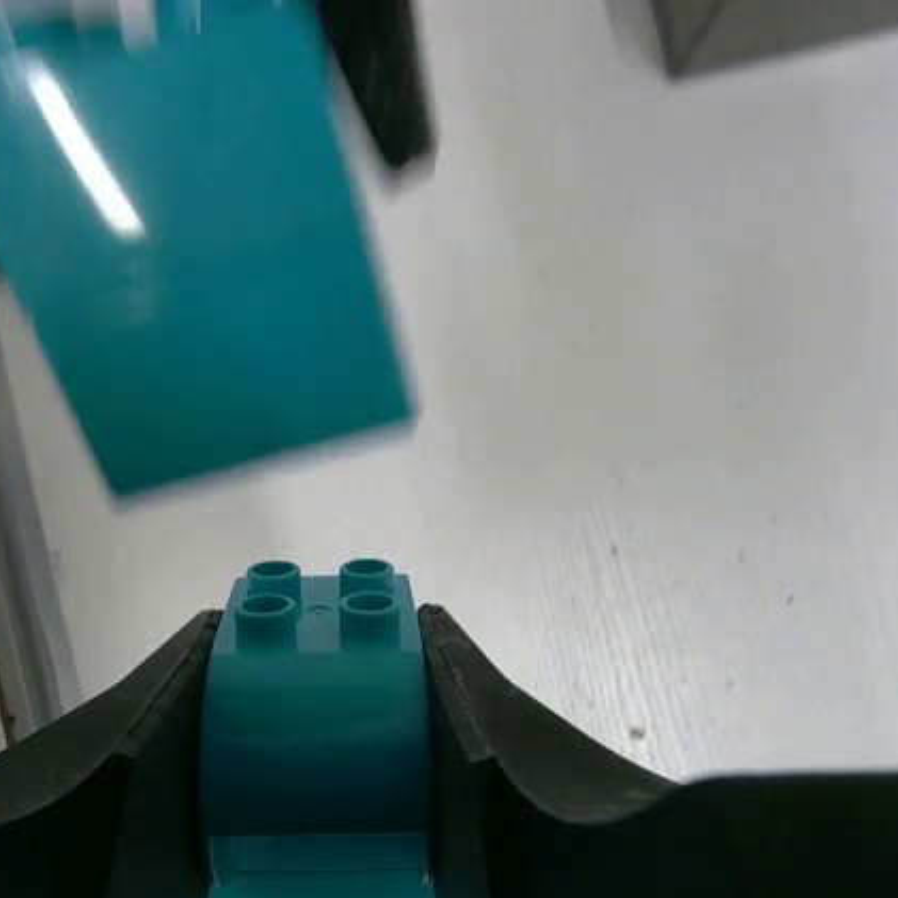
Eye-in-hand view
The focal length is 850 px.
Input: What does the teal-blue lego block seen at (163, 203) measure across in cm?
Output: Around 3 cm across.
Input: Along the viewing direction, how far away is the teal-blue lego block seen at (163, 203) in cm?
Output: Estimated at 7 cm.
